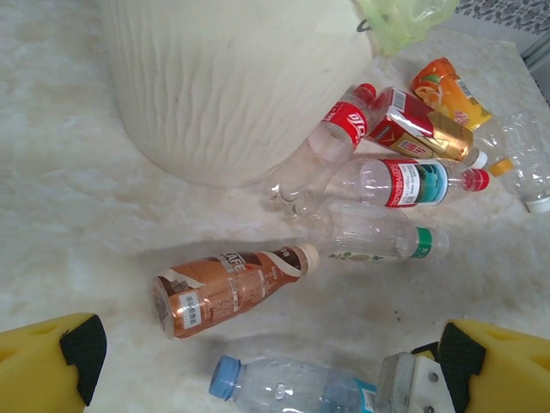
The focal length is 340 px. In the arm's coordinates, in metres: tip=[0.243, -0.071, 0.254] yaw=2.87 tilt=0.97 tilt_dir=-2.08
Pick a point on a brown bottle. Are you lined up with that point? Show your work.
Brown bottle: pixel (229, 288)
Going straight down, the gripper lands at: (180, 366)
Offset right in the image ≈ 0.027 m
Offset up in the image ≈ 0.058 m
Image right, in the arm's axes = (cos(yaw), sin(yaw)) = (cos(2.87), sin(2.87)) = (-0.963, 0.268)
Image up, in the arm's axes = (-sin(yaw), cos(yaw)) = (-0.268, -0.963)
Move = offset right · image right + offset up · image up = 0.027 · (-0.963, 0.268) + 0.058 · (-0.268, -0.963) = (-0.042, -0.049) m
Target = tip + move = (0.243, -0.071) + (-0.042, -0.049) = (0.201, -0.120) m
Length of the move = √((-0.042)² + (-0.049)²) = 0.065 m
Lined up (within 0.02 m)? 0.065 ≥ 0.02, so no
